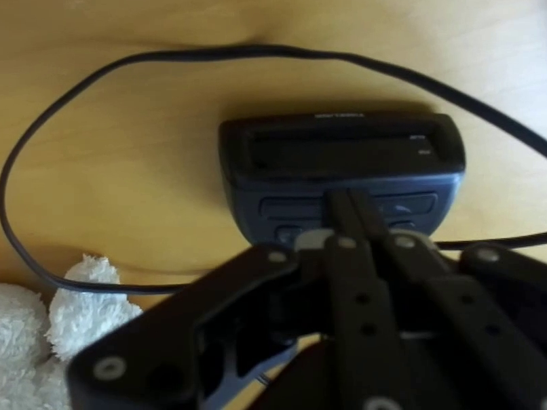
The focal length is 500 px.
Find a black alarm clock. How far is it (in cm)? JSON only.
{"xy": [343, 156], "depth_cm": 19.9}
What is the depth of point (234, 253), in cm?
26.0
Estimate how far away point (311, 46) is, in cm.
20.2
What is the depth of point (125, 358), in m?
0.087
